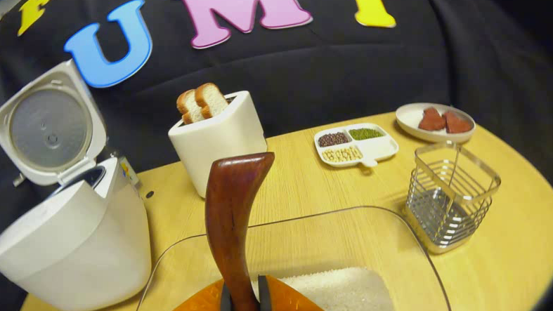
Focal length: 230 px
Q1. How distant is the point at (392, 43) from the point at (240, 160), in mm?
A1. Approx. 767 millimeters.

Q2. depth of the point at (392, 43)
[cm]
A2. Approx. 57.2 centimeters.

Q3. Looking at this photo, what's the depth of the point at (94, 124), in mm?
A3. Approx. 332 millimeters.

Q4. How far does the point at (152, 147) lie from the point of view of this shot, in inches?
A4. Approx. 26.6 inches.

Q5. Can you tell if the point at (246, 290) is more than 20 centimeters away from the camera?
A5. No.

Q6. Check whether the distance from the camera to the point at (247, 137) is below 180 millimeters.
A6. No.

